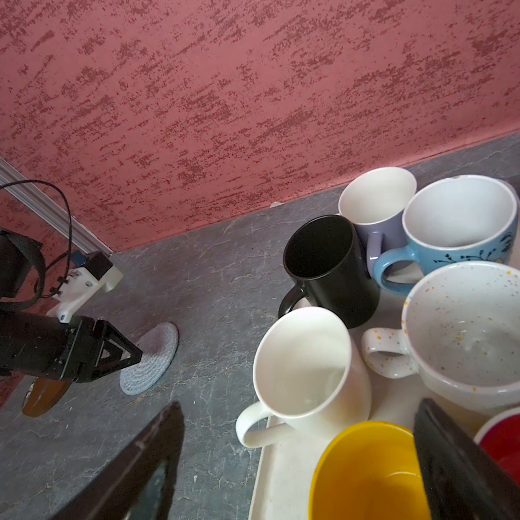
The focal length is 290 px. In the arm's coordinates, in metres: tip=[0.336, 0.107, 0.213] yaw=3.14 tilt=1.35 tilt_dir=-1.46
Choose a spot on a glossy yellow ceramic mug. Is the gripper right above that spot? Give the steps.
Glossy yellow ceramic mug: pixel (366, 472)
Spot straight below the gripper: below the picture
Error right in the picture: about -0.020 m
Error up in the picture: about 0.022 m
Picture right, in the arm's axes = (cos(yaw), sin(yaw)) = (cos(3.14), sin(3.14)) = (-1.000, 0.002)
Picture up, in the arm's axes = (-sin(yaw), cos(yaw)) = (-0.002, -1.000)
Move = error right * picture right + error up * picture up = -0.020 * (-1.000, 0.002) + 0.022 * (-0.002, -1.000) = (0.020, -0.022) m
Target = tip + move = (0.336, 0.107) + (0.020, -0.022) = (0.356, 0.085) m
Length of the move = sqrt(0.020^2 + (-0.022)^2) = 0.030 m
Lined up (within 0.02 m)? 0.030 >= 0.02, so no
